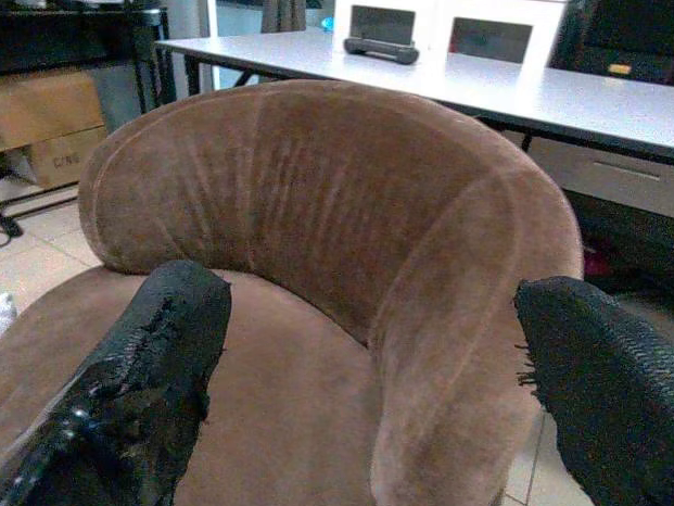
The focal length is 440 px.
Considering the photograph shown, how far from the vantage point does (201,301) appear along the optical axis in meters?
0.09

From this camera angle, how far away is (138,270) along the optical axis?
0.82 metres

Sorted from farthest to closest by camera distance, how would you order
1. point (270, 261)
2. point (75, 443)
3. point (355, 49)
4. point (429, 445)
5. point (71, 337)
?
point (355, 49) > point (270, 261) > point (71, 337) > point (429, 445) > point (75, 443)

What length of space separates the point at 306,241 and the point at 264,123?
22.7 cm

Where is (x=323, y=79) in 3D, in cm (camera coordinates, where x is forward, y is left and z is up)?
(84.5, 2.5, 33.3)

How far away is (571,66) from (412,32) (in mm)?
464

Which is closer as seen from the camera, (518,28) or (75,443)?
(75,443)

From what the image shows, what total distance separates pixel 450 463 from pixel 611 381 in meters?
0.36

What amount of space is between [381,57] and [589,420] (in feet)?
3.73

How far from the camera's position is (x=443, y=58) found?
1.19 m

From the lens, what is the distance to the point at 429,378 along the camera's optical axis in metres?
0.43

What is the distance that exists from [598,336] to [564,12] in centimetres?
137.5

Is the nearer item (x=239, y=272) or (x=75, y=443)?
(x=75, y=443)

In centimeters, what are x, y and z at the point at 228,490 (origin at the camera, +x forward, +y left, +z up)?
(48.0, 11.7, -25.6)

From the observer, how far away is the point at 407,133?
654 mm

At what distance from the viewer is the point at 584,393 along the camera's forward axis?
78mm

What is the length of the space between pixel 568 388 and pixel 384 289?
1.831 feet

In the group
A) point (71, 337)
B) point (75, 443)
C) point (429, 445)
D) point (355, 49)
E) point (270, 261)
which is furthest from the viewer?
point (355, 49)

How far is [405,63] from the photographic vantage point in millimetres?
1048

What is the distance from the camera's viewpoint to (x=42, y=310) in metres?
0.72

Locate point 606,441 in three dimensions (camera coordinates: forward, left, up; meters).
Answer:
(0.071, -0.044, -0.030)

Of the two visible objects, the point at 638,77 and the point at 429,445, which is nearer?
the point at 429,445

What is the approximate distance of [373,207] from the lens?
2.156ft
